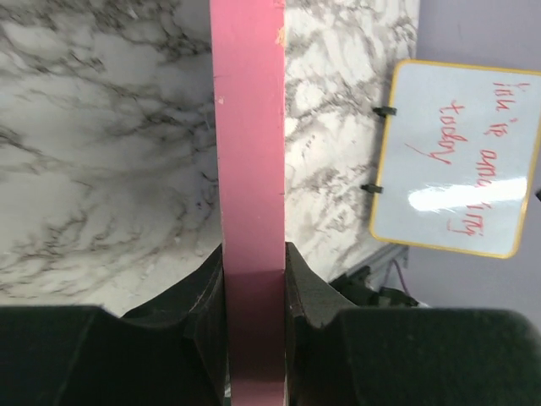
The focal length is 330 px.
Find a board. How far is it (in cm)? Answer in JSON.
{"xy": [461, 145], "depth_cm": 62.2}
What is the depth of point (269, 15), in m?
0.090
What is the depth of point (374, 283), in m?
0.778
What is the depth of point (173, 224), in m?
0.362
